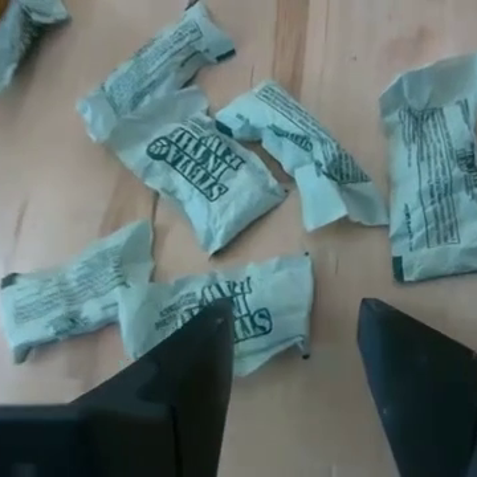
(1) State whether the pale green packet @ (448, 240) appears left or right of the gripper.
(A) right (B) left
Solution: A
